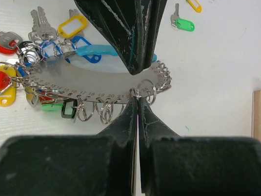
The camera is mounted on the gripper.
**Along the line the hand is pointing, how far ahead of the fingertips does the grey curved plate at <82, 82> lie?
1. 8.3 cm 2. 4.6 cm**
2.

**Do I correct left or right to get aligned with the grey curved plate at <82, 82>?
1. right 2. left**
2.

